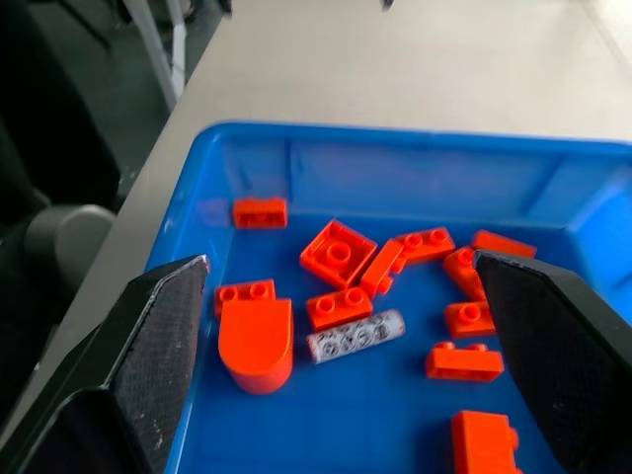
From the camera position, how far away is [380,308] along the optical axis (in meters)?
0.202

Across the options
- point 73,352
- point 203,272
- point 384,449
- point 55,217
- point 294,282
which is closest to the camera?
point 73,352

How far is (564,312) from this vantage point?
0.220ft

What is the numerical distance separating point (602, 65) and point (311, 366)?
36.9 centimetres

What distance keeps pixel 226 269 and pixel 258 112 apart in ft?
0.497

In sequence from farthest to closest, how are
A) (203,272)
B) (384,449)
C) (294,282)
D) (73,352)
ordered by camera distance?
1. (294,282)
2. (384,449)
3. (203,272)
4. (73,352)

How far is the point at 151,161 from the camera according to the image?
282mm

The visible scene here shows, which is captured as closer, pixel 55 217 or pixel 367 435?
pixel 367 435

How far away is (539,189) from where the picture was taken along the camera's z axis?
21.2cm

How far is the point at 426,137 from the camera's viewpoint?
19.4 centimetres

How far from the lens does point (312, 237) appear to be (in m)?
0.227

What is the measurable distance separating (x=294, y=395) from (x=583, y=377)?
135 mm

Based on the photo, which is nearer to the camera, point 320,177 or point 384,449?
point 384,449

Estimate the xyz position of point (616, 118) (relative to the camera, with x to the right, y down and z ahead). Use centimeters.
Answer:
(23.3, -9.1, 29.4)

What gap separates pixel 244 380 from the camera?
0.532ft

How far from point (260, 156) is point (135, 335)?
157mm

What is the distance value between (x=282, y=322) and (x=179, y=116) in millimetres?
221

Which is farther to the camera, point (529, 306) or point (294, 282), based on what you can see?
point (294, 282)

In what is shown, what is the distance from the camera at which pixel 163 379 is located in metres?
0.070

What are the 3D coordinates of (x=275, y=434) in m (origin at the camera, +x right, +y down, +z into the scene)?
(-0.016, 0.085, 0.168)

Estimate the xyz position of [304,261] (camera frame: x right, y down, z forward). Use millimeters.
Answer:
(-3, 13, 206)

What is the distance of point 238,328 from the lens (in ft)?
0.544

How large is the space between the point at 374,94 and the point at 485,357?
229mm
